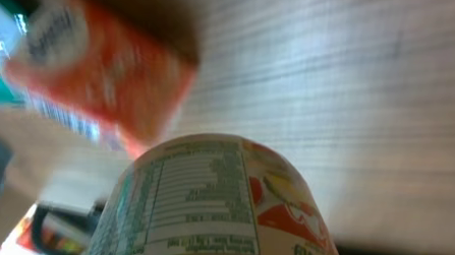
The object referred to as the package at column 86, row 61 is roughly 2.8 in long.
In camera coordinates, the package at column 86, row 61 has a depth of 5.7 in.
